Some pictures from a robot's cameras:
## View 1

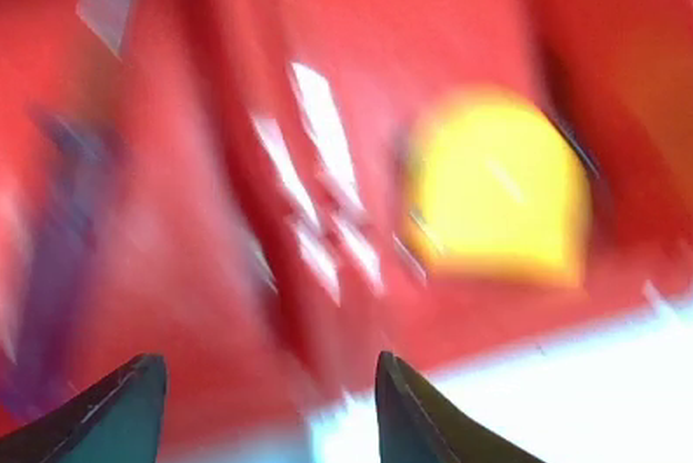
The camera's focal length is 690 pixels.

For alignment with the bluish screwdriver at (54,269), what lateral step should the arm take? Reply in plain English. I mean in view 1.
The left-right offset of the bluish screwdriver at (54,269) with respect to the end effector is 7.7 centimeters left.
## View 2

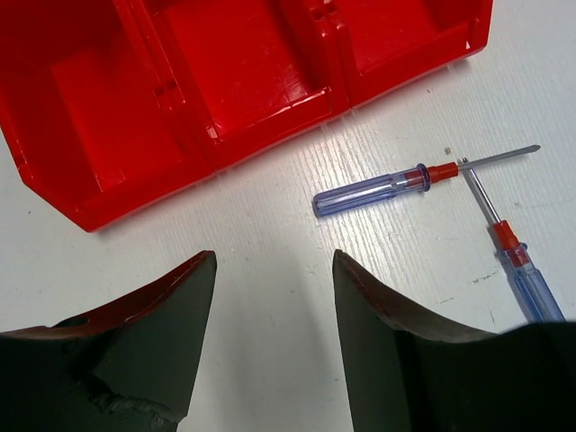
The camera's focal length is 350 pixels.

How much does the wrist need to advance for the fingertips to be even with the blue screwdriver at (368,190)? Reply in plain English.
The forward distance from the fingertips along the approach axis to the blue screwdriver at (368,190) is 12.2 centimeters.
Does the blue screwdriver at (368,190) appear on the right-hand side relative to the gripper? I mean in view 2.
Yep
